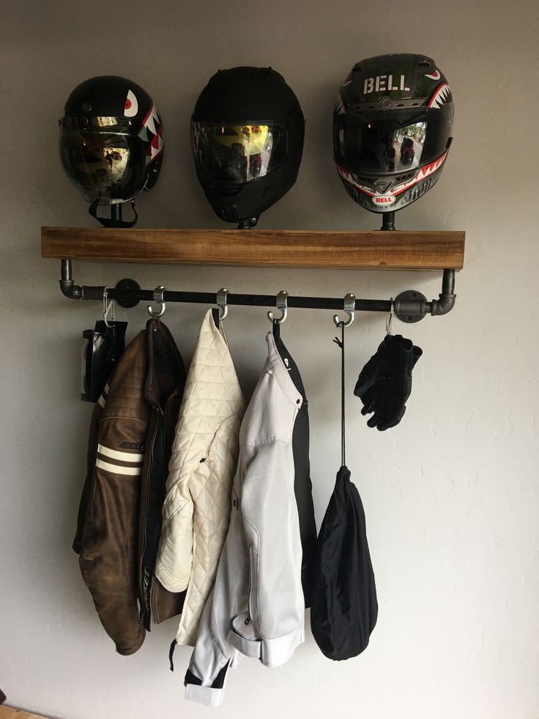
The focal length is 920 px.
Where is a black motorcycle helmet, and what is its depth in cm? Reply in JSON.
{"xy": [247, 141], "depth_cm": 188.3}
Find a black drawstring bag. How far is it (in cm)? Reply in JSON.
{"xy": [343, 569], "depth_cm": 197.4}
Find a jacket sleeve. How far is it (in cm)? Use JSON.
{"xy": [113, 528], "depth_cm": 203.1}
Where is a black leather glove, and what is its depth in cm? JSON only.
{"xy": [387, 381], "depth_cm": 191.3}
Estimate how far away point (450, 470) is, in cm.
208.8
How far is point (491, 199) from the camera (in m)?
2.00
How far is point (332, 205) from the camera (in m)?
2.08
